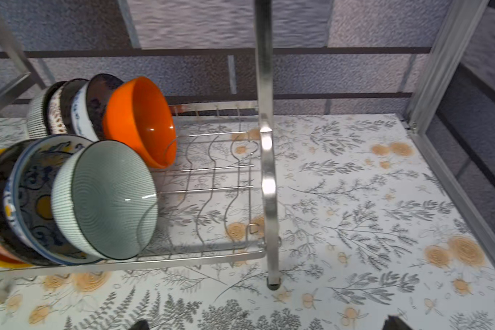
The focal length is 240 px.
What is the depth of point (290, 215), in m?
0.351
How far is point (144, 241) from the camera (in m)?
0.290
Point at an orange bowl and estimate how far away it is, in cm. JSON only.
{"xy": [156, 139], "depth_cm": 36.1}
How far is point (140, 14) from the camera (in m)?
0.420
